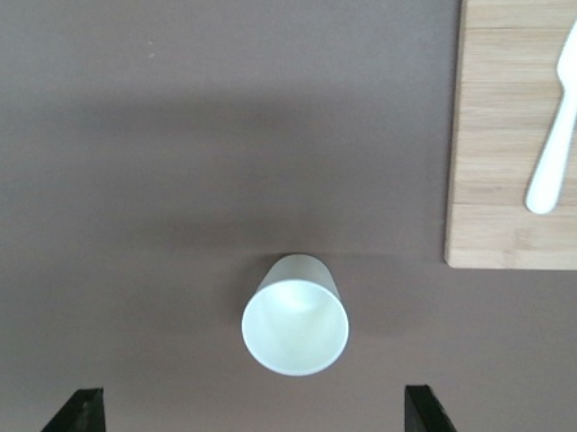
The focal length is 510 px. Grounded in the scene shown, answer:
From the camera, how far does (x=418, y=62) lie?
389mm

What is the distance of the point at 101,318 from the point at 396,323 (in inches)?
10.52

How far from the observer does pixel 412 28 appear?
1.254ft

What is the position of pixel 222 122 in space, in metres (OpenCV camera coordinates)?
(-0.053, -0.076, 0.411)

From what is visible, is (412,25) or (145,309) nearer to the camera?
(412,25)

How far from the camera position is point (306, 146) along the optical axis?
0.412 metres

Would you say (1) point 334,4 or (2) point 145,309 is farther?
(2) point 145,309

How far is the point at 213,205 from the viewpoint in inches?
16.98

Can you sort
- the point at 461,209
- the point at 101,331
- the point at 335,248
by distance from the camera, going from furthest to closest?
the point at 101,331
the point at 335,248
the point at 461,209

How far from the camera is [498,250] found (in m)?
0.409

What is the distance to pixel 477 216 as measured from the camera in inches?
15.85

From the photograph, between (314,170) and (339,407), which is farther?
(339,407)

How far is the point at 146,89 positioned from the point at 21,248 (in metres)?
0.186

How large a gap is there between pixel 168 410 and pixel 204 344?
82 mm

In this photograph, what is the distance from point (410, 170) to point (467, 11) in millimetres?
125

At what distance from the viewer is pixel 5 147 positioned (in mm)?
429

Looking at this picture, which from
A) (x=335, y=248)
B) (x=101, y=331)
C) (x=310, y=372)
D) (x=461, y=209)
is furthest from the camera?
(x=101, y=331)

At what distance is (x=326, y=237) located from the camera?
0.432 metres

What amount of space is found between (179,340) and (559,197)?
34.5 cm

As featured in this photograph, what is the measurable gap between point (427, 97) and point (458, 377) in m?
0.251

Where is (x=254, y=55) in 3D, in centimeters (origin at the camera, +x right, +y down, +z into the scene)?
(-2.7, -12.5, 39.5)

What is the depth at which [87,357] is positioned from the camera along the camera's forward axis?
1.573 ft

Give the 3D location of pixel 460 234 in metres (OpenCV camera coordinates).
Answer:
(0.138, 0.015, 0.408)
